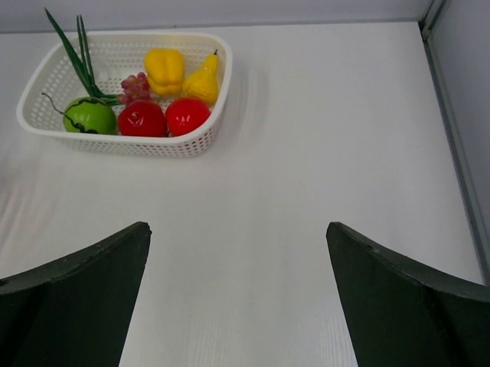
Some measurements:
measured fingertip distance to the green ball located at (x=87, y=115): 17.4 in.
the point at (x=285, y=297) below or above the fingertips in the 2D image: Below.
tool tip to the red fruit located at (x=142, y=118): 14.6 in.
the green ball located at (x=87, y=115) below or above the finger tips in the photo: Above.
